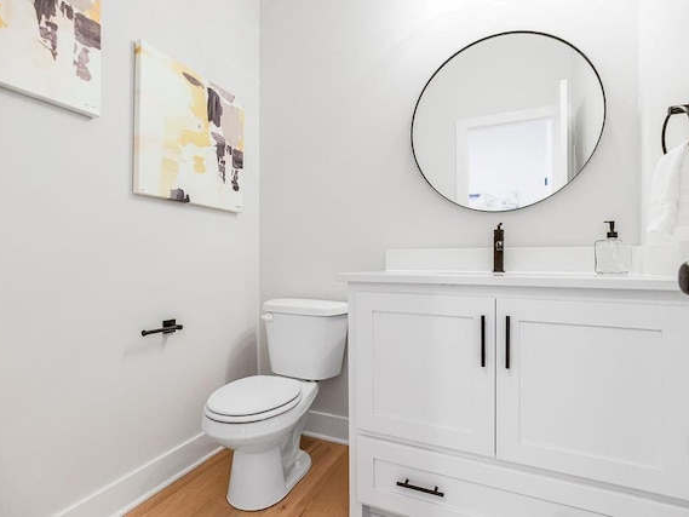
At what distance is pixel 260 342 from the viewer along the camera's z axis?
85.3 inches

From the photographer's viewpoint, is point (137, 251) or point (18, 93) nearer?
point (18, 93)

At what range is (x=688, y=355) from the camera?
0.93m

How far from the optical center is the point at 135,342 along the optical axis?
4.73 feet

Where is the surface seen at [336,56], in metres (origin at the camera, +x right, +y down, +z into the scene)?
(-0.05, -1.07, 1.98)

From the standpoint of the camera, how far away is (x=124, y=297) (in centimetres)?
140

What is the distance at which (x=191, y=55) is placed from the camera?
5.58 ft

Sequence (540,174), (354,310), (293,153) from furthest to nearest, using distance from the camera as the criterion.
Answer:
(293,153)
(540,174)
(354,310)

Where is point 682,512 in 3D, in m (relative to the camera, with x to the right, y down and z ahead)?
(0.83, 0.63, 0.95)

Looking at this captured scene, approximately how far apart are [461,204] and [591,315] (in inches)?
31.6

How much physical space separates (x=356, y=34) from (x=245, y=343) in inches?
68.5

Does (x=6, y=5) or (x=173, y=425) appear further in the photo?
(x=173, y=425)

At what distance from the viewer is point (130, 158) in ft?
4.67

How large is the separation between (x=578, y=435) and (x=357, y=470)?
2.32 ft

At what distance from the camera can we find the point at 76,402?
1.24 metres

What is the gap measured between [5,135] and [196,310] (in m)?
0.95

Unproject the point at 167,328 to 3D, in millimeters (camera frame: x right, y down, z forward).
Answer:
(-737, 292, 1534)

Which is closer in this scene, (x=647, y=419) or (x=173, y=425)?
(x=647, y=419)

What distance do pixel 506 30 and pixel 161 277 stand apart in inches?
71.8

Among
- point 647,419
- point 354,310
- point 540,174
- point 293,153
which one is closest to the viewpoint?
point 647,419

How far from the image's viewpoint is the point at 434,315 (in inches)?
47.6

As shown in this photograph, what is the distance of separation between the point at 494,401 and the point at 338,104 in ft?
5.17

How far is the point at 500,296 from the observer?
3.70 ft
